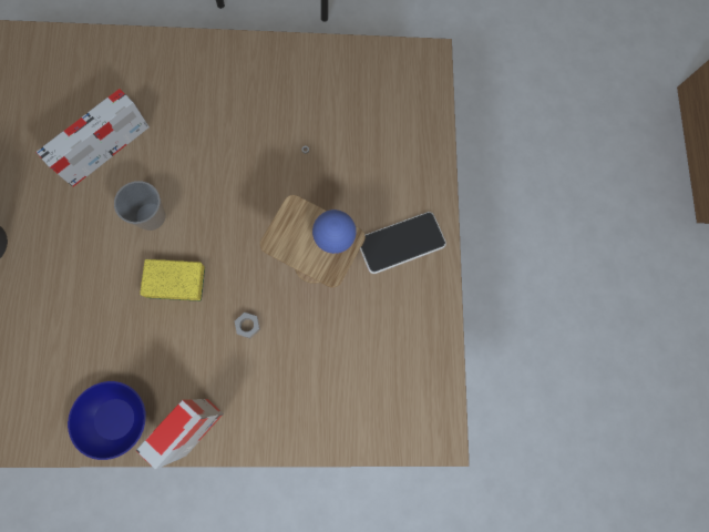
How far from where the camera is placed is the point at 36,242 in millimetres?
976

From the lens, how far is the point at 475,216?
73.91 inches

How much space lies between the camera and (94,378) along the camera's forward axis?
3.047ft

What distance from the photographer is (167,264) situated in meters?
0.947

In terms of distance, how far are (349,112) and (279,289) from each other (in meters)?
0.374

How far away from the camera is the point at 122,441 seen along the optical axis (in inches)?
35.40

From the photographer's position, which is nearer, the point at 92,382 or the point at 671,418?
the point at 92,382

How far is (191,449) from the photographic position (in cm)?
90.0

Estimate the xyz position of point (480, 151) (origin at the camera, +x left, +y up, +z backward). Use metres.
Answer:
(-0.443, 0.404, -1.935)

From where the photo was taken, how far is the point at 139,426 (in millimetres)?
900

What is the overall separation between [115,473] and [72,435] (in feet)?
2.835

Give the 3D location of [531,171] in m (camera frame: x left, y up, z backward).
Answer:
(-0.620, 0.332, -1.928)

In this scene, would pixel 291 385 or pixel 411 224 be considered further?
pixel 411 224

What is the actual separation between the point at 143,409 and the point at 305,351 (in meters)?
0.277

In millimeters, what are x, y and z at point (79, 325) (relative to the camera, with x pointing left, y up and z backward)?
(474, -102, -947)

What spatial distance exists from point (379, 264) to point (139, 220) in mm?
441

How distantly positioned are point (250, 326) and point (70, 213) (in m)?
0.388

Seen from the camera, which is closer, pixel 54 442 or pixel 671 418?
pixel 54 442

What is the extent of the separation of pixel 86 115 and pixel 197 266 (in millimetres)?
317

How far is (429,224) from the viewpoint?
1.018 m

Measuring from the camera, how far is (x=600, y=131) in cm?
198.1
